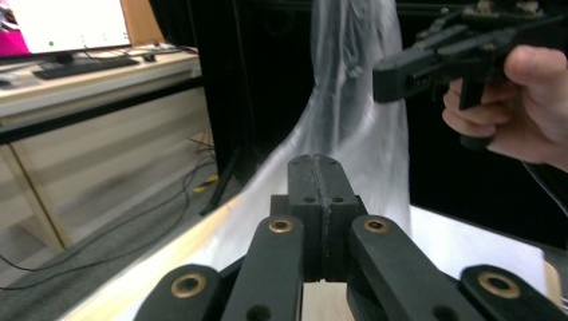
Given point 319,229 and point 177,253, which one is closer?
point 319,229

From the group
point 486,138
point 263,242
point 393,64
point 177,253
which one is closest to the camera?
point 263,242

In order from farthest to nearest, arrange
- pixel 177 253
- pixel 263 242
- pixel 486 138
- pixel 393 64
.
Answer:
pixel 177 253
pixel 486 138
pixel 393 64
pixel 263 242

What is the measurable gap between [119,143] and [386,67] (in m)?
1.58

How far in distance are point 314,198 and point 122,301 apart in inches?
18.25

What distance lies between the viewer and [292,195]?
0.280 feet

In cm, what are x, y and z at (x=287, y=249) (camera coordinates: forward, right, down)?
(6.3, 0.1, 1.9)

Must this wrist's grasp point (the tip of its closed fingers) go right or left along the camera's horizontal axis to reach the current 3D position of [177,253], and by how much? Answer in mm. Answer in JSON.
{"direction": "left", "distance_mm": 195}

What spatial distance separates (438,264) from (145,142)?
5.043ft

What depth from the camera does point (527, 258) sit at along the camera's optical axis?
489 mm

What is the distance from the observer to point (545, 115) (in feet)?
0.66

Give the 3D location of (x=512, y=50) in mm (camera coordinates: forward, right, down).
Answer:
(175, 138, -67)

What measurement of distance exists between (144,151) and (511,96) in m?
1.68

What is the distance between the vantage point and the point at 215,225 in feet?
1.85

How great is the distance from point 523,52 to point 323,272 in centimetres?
18.6

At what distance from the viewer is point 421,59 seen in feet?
0.57

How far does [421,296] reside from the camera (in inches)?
1.92

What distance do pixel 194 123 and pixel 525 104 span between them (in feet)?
5.99

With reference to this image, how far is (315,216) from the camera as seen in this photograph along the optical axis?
0.263 feet

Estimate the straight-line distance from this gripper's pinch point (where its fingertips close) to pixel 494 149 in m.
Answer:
0.23

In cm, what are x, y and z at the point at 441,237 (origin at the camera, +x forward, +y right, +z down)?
(53.2, 28.9, 14.1)

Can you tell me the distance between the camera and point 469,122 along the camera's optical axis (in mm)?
238

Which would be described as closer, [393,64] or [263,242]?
[263,242]

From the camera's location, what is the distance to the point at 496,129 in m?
0.24

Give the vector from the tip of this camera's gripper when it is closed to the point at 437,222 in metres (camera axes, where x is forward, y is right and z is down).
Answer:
(0.450, 0.289, 0.113)

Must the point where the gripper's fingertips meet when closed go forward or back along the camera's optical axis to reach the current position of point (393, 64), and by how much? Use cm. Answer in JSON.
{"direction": "forward", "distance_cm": 6.0}

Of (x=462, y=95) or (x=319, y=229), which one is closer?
(x=319, y=229)
